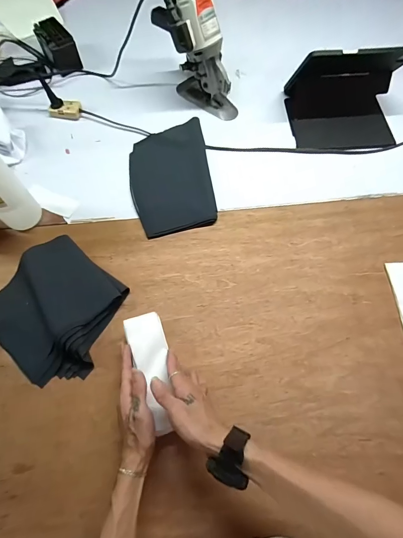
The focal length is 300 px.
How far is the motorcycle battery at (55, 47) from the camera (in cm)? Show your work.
Edge pixels: (49, 17), (73, 71)
True size: about 16.3 cm
Size in the image = sqrt((73 - 49)^2 + (71 - 17)^2) = 59 px
Depth = focal length * true size / size in the image = 300 * 16.3 / 59 = 82.9 cm
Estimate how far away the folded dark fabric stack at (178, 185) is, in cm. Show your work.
Edge pixels: (159, 133), (182, 231)
True size: about 23.9 cm
Size in the image = sqrt((182 - 159)^2 + (231 - 133)^2) = 101 px
Depth = focal length * true size / size in the image = 300 * 23.9 / 101 = 71.0 cm
